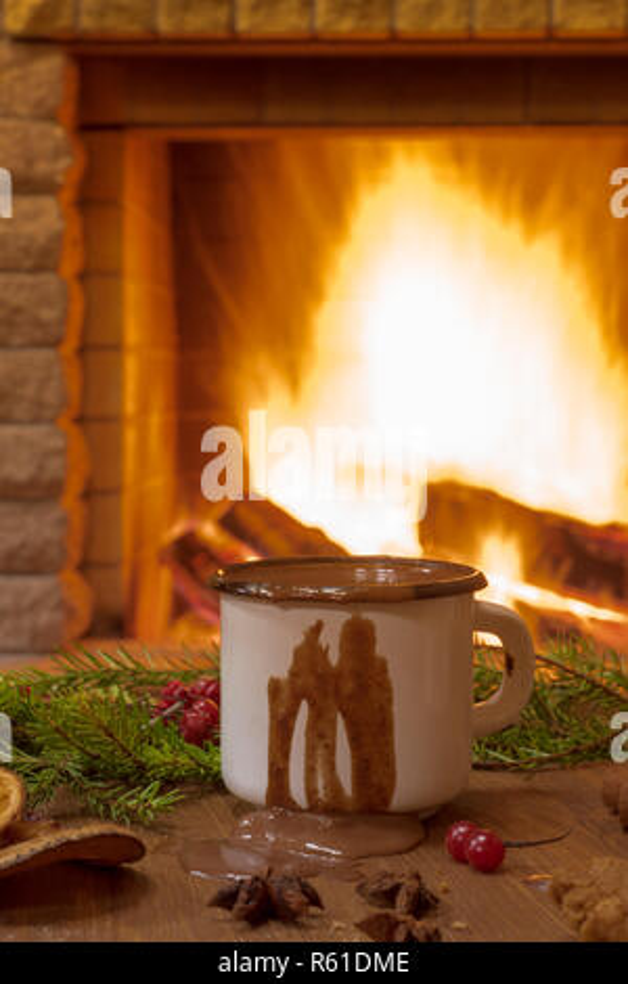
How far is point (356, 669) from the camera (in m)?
0.584
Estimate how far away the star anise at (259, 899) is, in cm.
47.9
